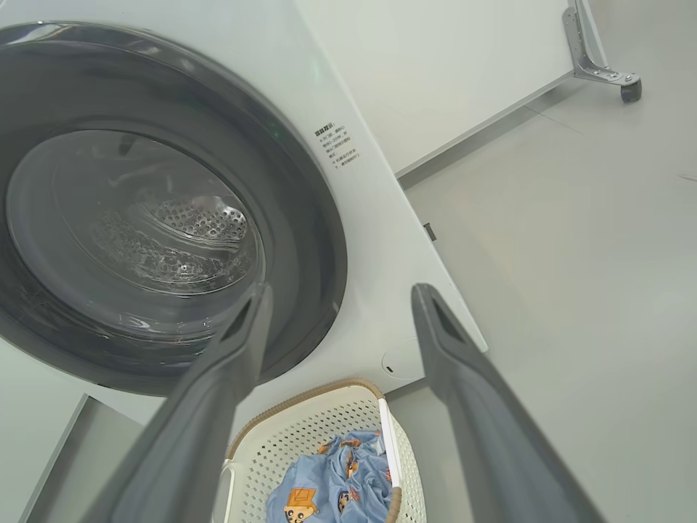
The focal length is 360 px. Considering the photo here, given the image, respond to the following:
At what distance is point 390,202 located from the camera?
40.8 cm

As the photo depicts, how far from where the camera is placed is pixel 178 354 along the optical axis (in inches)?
18.87

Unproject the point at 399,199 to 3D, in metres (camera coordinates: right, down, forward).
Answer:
(0.055, -0.070, 0.407)

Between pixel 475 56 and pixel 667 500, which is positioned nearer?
pixel 667 500

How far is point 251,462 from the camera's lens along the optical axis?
555mm

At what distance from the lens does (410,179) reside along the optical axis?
1.187 meters

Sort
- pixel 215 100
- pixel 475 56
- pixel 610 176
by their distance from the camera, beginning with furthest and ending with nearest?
pixel 475 56 > pixel 610 176 > pixel 215 100

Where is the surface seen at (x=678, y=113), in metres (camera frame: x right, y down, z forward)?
(0.692, -0.310, 0.777)

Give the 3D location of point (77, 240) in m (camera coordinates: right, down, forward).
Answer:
(-0.342, -0.028, 0.424)

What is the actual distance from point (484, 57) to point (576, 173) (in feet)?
1.268

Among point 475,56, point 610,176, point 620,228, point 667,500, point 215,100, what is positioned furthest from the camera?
point 475,56

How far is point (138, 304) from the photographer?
48.8cm

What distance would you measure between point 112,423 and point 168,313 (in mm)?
853

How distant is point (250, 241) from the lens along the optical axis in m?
0.447

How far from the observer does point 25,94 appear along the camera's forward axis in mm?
286

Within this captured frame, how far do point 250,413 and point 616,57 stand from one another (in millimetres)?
1340

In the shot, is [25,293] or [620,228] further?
[620,228]

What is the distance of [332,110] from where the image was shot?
13.82 inches

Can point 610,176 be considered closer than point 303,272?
No

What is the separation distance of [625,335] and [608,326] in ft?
0.085

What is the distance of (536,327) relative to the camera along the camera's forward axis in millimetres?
598

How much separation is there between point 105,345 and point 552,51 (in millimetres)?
1197

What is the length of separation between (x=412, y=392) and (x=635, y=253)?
43.6 cm
